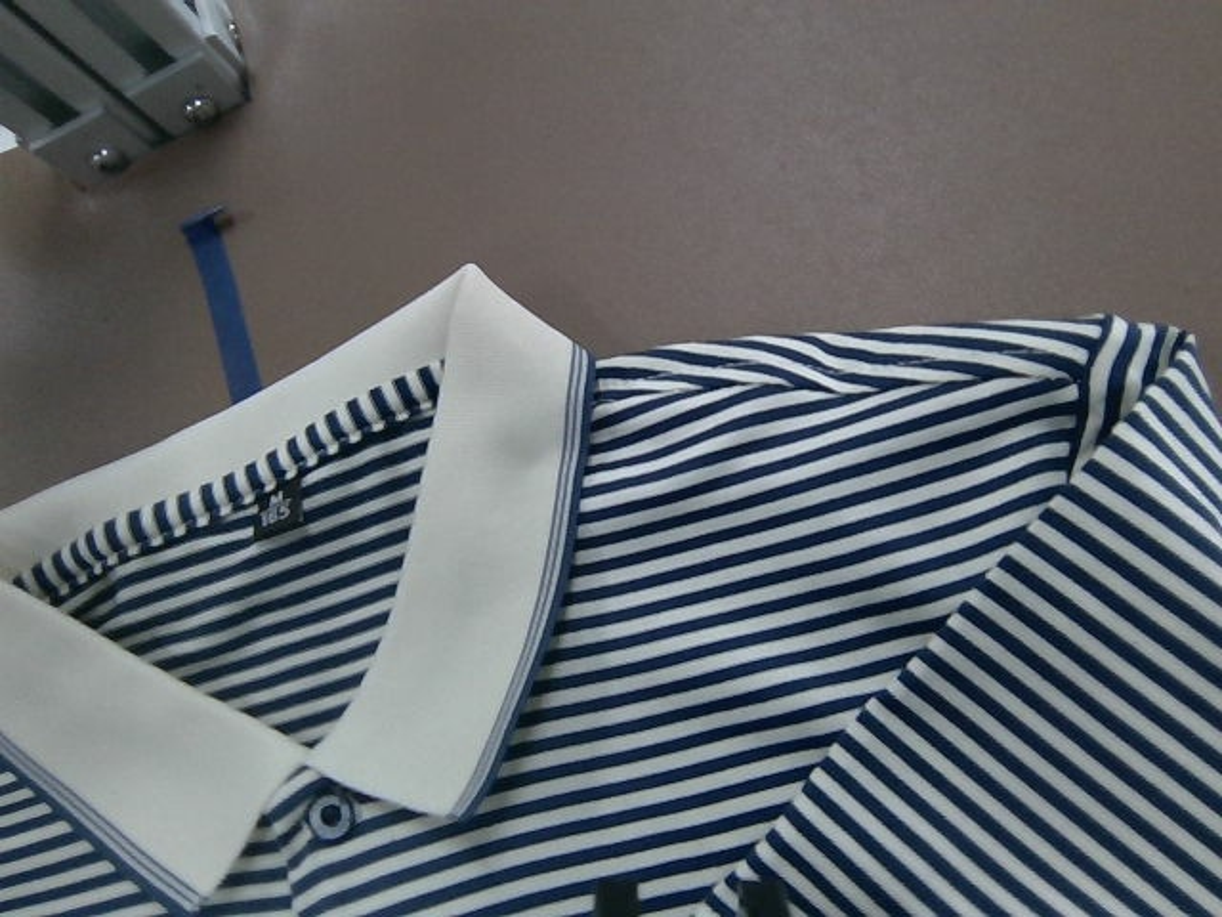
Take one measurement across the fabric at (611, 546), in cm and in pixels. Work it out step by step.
Physical size ~ 12.1 cm
Opposite edges: (611, 358), (611, 877)
Size in pixels = 877 - 358 = 519 px
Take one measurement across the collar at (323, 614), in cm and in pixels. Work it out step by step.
Physical size ~ 15.7 cm
Opposite edges: (29, 771), (578, 480)
Size in pixels = sqrt((578 - 29)**2 + (771 - 480)**2) = 621 px
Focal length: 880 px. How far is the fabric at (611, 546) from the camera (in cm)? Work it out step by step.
Distance = focal length * physical size / size in pixels = 880 * 12.1 / 519 = 20.5 cm
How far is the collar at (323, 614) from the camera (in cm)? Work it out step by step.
Distance = focal length * physical size / size in pixels = 880 * 15.7 / 621 = 22.2 cm
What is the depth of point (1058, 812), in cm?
17.5
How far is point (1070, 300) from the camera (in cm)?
20.7
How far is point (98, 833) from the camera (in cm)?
21.5
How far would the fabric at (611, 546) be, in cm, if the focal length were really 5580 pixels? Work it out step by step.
Distance = focal length * physical size / size in pixels = 5580 * 12.1 / 519 = 130.1 cm
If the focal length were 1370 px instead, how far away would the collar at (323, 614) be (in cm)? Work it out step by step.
Distance = focal length * physical size / size in pixels = 1370 * 15.7 / 621 = 34.6 cm
